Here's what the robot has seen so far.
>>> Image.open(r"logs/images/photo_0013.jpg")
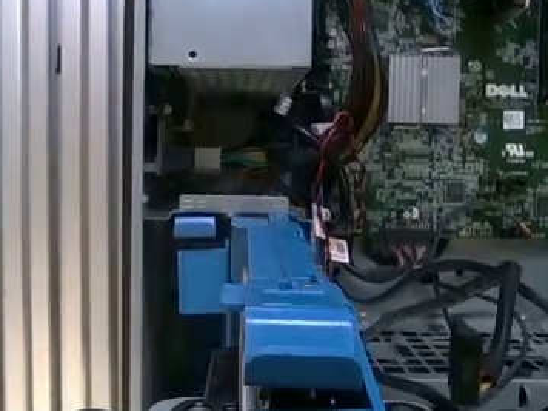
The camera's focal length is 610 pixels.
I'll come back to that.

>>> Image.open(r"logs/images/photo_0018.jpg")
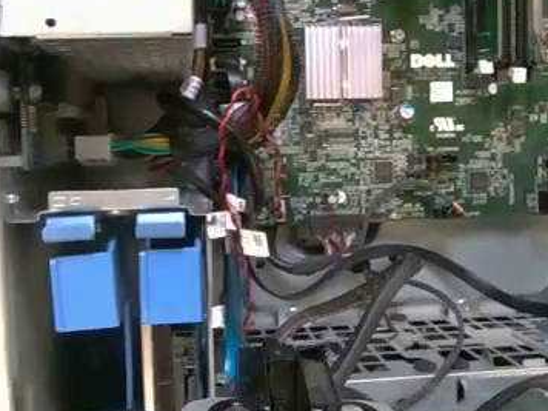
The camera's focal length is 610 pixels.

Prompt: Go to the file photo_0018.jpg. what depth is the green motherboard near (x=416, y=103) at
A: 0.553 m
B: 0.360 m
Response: B: 0.360 m

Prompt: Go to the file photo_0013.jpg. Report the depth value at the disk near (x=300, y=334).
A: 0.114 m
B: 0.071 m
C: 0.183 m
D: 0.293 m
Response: A: 0.114 m

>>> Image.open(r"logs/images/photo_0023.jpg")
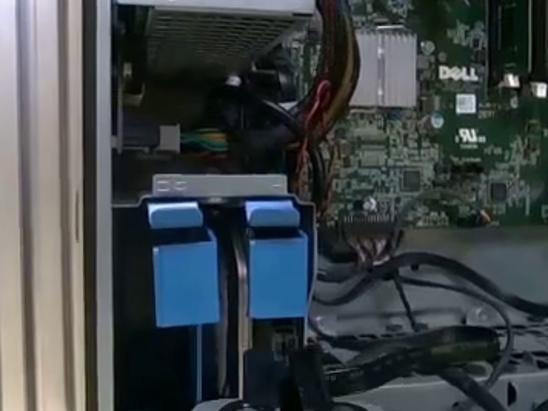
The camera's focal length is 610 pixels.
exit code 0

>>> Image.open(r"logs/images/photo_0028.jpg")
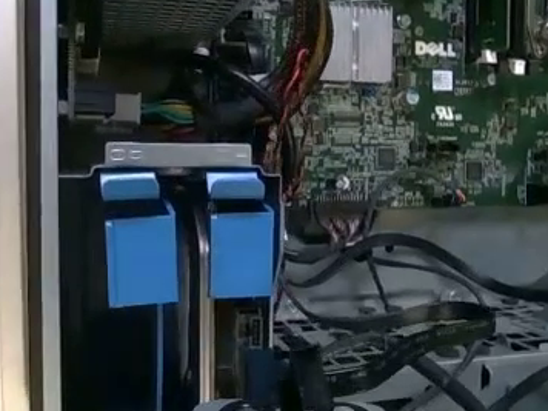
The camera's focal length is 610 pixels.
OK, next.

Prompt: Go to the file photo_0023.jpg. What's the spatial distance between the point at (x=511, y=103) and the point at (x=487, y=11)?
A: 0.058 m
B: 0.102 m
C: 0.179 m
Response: A: 0.058 m

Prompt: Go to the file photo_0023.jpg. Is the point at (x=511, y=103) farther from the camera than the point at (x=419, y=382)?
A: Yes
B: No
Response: A: Yes

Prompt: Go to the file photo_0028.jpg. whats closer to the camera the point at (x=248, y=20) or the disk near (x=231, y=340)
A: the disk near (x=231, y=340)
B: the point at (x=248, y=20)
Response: A: the disk near (x=231, y=340)

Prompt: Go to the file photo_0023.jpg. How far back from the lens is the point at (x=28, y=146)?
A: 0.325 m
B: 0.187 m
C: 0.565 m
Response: A: 0.325 m

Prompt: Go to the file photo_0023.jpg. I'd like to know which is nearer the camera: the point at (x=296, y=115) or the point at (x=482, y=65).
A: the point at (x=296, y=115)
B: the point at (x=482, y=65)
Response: A: the point at (x=296, y=115)

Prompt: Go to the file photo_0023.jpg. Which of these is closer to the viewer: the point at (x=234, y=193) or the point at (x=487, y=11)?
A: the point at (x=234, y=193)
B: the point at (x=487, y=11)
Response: A: the point at (x=234, y=193)

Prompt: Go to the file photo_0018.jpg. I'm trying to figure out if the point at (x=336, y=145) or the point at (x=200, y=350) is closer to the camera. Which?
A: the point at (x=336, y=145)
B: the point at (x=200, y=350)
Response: B: the point at (x=200, y=350)

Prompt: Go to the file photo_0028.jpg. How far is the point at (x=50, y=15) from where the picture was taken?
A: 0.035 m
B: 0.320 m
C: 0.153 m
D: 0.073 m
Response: C: 0.153 m

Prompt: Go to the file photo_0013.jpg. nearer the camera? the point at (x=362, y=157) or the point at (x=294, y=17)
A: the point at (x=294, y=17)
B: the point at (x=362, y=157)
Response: A: the point at (x=294, y=17)

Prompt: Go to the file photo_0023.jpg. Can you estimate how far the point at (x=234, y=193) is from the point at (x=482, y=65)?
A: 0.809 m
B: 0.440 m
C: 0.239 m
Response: C: 0.239 m

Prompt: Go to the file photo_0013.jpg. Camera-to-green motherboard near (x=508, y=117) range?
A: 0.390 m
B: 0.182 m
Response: A: 0.390 m

